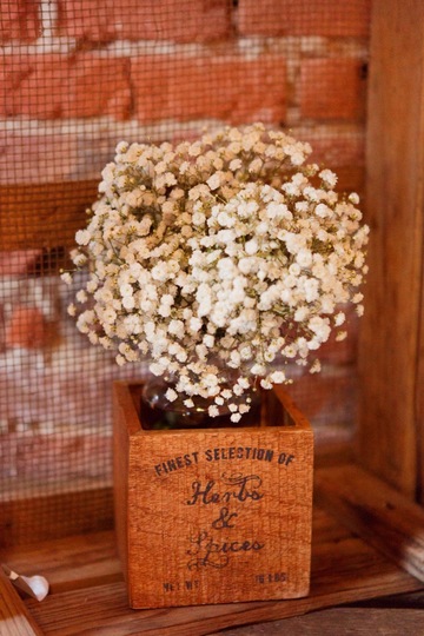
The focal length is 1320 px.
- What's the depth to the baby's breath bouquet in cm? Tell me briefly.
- Around 75.9 centimetres.
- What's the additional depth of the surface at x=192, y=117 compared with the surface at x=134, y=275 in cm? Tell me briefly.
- About 12.9 centimetres further away.
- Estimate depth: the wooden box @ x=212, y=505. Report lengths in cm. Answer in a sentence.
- The camera is 80.7 centimetres from the wooden box @ x=212, y=505.
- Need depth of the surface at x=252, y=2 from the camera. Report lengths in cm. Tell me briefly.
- Roughly 90.7 centimetres.
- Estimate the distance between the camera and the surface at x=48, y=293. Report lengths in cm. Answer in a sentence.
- I'd estimate 89.9 centimetres.
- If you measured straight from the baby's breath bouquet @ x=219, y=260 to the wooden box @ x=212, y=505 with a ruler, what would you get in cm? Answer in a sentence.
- That's roughly 15.5 centimetres.
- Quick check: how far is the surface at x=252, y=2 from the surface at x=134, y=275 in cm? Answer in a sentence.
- It comes to 24.0 centimetres.
